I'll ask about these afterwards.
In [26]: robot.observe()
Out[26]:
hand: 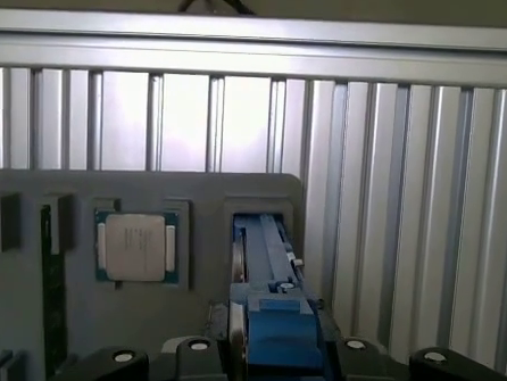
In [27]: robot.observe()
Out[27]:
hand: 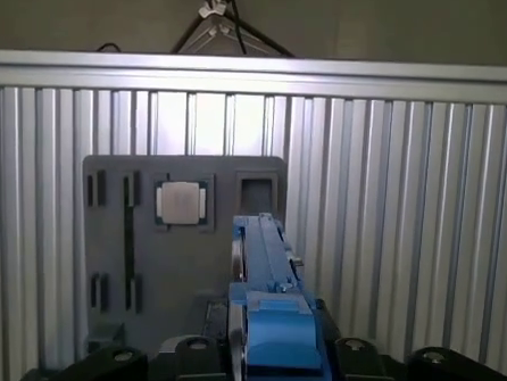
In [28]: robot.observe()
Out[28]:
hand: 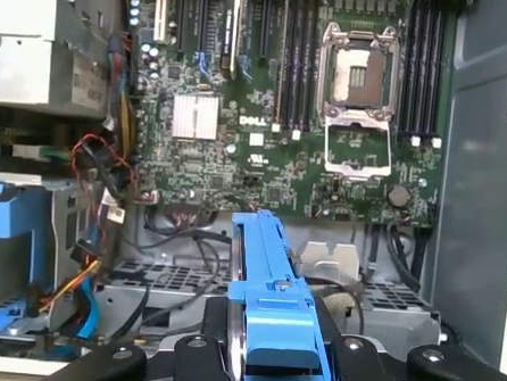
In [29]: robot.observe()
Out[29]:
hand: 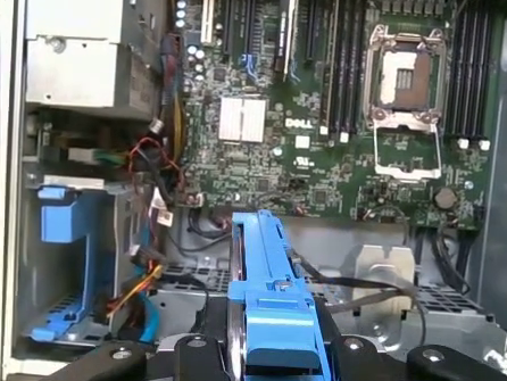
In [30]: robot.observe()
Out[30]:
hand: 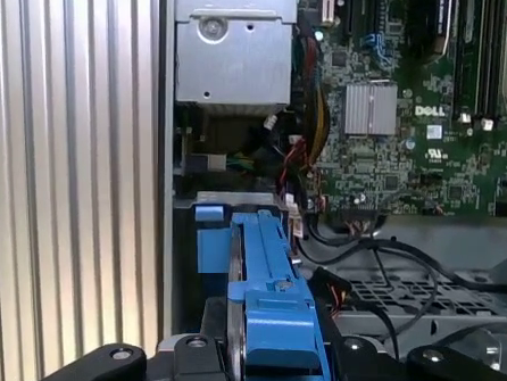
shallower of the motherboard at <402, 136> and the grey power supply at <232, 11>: grey power supply
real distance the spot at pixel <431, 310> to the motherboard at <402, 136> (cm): 15
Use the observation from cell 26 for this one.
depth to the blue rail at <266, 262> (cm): 18
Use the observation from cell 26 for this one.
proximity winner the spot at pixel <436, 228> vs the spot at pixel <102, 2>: spot at pixel <436, 228>
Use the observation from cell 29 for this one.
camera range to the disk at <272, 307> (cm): 12
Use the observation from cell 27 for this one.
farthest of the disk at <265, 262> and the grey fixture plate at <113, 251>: grey fixture plate
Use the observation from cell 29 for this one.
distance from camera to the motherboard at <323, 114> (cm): 44
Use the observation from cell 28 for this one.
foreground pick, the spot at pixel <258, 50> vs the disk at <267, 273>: disk at <267, 273>
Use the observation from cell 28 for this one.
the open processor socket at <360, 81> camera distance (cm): 45
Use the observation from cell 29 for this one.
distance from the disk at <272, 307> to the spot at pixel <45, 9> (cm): 28
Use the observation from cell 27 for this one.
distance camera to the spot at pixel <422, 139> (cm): 46
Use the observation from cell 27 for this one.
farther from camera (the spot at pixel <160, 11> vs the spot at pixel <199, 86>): spot at pixel <160, 11>
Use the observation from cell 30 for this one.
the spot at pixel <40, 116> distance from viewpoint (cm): 41
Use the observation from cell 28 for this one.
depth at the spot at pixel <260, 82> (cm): 45
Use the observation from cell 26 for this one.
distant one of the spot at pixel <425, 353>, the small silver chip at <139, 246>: small silver chip at <139, 246>
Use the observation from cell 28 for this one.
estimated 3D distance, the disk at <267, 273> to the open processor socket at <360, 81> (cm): 34
